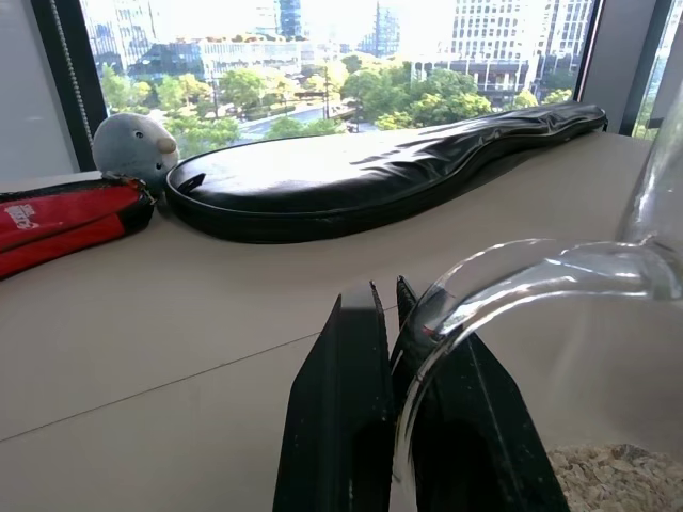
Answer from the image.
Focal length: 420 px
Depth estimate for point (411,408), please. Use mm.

68 millimetres.

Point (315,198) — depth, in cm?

29.7 centimetres.

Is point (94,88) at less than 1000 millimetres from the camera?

Yes.

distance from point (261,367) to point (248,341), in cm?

1.9 centimetres.

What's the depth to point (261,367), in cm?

17.4 centimetres.

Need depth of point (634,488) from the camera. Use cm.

12.3 centimetres.

